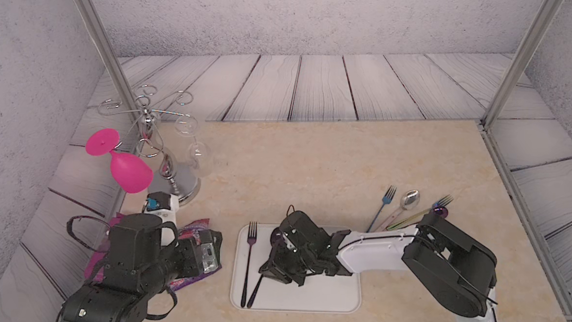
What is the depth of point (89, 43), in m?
0.993
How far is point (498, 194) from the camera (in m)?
1.058
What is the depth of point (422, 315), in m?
0.840
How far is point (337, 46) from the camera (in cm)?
106.3
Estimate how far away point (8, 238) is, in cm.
69.7
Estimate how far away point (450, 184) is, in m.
1.074
